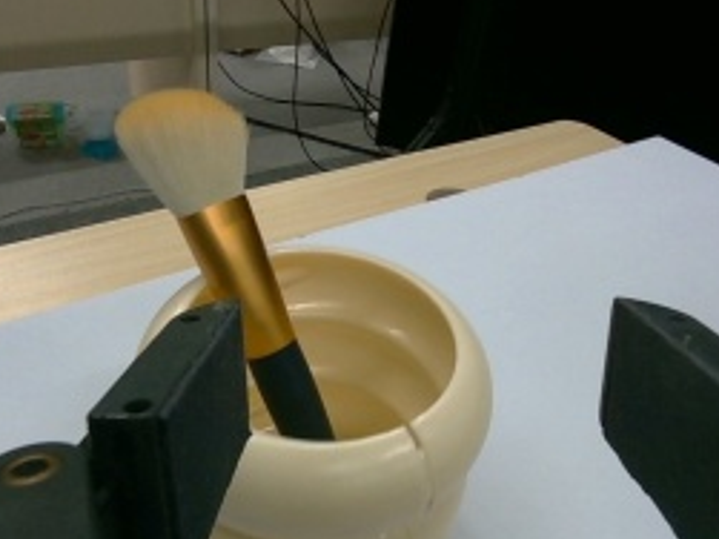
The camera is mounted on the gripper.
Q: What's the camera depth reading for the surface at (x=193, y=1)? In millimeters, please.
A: 1551 mm
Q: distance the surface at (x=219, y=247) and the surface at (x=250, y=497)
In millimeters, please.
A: 69 mm
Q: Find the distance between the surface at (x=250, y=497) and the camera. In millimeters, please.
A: 147 mm
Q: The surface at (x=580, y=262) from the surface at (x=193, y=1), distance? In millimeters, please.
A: 1426 mm
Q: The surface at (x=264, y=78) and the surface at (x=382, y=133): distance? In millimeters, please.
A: 926 mm
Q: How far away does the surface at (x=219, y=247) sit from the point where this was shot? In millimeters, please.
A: 177 mm
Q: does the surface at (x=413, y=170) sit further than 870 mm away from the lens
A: No
